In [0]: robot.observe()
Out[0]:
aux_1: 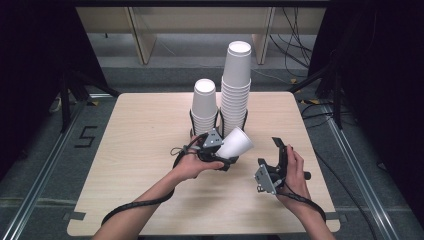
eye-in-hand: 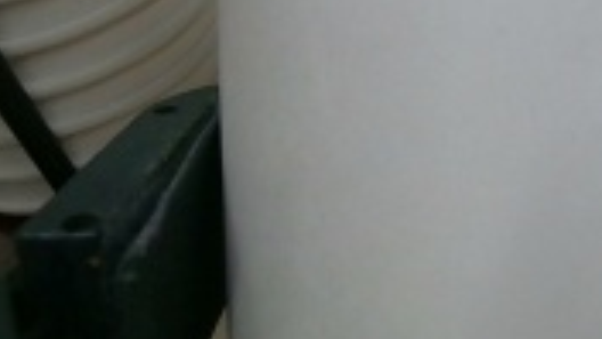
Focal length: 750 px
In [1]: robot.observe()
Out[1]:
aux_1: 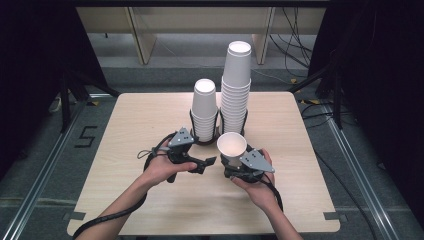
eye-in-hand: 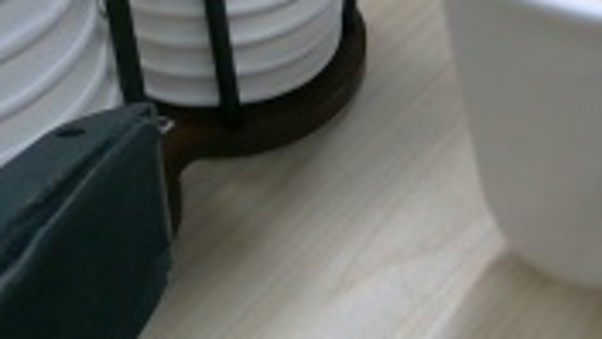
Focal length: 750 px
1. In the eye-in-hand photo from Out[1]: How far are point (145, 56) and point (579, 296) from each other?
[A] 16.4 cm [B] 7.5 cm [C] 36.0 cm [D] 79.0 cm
[A] 16.4 cm
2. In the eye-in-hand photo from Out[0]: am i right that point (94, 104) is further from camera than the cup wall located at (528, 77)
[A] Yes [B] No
[A] Yes
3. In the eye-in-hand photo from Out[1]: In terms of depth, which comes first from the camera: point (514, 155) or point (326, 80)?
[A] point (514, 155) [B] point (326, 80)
[A] point (514, 155)
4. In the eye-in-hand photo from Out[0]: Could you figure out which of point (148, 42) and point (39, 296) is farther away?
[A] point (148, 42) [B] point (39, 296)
[A] point (148, 42)
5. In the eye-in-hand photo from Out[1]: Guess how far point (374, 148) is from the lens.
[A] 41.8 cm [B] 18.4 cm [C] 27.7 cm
[C] 27.7 cm
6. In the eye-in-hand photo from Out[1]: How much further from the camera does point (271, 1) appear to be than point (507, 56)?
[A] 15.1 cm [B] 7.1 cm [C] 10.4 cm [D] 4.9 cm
[C] 10.4 cm
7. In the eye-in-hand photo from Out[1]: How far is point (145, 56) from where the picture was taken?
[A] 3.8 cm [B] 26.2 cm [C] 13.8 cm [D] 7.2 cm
[B] 26.2 cm
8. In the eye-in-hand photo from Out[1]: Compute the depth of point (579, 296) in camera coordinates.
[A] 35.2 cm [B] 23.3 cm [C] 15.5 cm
[B] 23.3 cm
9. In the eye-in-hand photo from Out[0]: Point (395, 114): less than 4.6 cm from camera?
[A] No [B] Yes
[A] No
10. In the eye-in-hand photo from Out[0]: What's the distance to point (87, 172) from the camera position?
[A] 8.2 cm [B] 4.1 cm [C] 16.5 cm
[A] 8.2 cm
